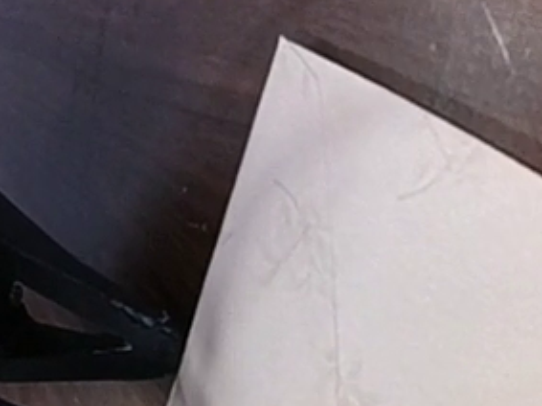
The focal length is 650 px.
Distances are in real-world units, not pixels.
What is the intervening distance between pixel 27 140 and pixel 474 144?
19.6 centimetres

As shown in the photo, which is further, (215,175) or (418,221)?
(215,175)

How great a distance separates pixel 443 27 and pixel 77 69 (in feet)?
0.466

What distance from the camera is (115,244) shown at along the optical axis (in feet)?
0.614

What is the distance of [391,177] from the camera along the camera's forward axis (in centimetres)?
11.1

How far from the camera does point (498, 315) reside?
0.094 meters

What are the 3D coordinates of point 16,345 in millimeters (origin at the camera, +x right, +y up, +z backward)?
(-75, -41, -179)

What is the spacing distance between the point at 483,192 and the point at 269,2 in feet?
0.216

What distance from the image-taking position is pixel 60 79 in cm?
22.1

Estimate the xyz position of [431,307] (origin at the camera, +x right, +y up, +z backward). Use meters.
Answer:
(0.026, -0.017, -0.103)

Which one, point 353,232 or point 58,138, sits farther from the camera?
point 58,138

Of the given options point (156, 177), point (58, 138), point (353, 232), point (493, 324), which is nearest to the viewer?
point (493, 324)

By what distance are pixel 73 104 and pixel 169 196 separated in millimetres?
69

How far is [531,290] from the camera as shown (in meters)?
0.090

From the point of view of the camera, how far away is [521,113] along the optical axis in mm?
93

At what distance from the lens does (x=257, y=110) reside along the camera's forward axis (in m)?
0.139

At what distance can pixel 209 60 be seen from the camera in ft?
0.501

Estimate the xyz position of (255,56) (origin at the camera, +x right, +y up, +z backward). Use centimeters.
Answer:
(-0.3, 3.2, -14.0)

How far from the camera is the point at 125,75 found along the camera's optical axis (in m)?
0.183

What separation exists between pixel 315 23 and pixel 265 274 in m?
0.052

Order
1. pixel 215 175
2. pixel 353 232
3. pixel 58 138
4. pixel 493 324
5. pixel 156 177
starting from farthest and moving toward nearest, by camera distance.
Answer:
pixel 58 138 > pixel 156 177 > pixel 215 175 > pixel 353 232 > pixel 493 324

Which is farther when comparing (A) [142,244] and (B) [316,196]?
(A) [142,244]

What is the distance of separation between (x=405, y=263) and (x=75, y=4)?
0.161 m
